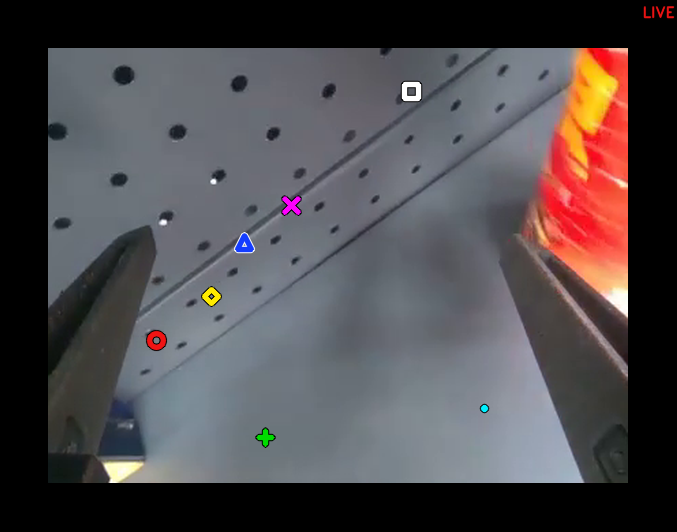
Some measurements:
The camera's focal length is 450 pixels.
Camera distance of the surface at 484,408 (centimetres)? 19.5
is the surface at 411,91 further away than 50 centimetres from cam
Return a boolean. false
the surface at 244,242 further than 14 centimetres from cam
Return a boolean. true
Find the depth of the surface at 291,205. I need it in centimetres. 19.6
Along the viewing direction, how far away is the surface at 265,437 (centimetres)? 21.4
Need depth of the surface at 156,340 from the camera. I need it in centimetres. 21.3
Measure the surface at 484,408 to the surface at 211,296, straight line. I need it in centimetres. 13.2
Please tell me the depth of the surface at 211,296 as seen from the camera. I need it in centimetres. 21.2
